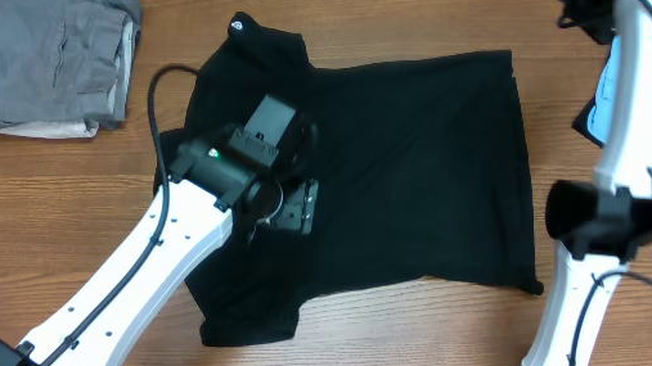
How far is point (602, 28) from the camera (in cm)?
67.8
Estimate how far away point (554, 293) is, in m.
0.65
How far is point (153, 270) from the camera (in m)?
0.45
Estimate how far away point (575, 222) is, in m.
0.56
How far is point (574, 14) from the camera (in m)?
0.68
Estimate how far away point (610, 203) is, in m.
0.52
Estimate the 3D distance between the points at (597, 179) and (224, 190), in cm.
35.1
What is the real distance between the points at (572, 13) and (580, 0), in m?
0.03
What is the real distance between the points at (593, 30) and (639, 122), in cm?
21.9
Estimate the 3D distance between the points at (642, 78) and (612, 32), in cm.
22.0
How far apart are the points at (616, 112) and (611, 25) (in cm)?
18.6
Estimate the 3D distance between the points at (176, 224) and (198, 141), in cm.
8.2
